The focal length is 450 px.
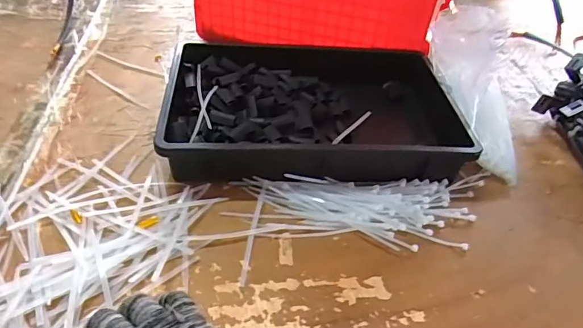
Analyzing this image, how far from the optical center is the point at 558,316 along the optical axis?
425 mm

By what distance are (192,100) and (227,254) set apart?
0.218 meters

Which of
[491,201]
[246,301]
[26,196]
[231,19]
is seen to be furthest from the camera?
[231,19]

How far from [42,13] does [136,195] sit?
0.519 metres

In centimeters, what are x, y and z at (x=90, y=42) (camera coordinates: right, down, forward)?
(-32.7, -19.8, 73.7)

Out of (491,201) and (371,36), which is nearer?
(491,201)

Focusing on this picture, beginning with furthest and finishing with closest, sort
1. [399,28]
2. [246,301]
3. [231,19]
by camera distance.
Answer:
[231,19]
[399,28]
[246,301]

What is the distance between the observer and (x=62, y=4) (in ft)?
2.730

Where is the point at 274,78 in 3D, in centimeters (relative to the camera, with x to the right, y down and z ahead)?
(-2.5, -12.1, 64.2)

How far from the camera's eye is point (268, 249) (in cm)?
46.3

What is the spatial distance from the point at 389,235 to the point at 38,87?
0.516 m

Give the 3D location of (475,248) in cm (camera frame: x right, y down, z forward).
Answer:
(19.8, 9.1, 48.6)

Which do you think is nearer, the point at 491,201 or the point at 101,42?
the point at 491,201

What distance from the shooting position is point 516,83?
77.0 cm

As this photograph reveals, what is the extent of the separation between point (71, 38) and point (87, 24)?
0.056m

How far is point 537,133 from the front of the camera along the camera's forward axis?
666mm

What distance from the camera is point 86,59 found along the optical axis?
700 millimetres

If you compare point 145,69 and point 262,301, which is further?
point 145,69

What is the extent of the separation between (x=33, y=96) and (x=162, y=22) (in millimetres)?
285

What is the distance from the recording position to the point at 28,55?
70.0 centimetres

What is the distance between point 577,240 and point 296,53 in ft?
1.452

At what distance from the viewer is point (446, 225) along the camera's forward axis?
1.678ft

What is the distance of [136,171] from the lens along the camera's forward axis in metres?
0.527
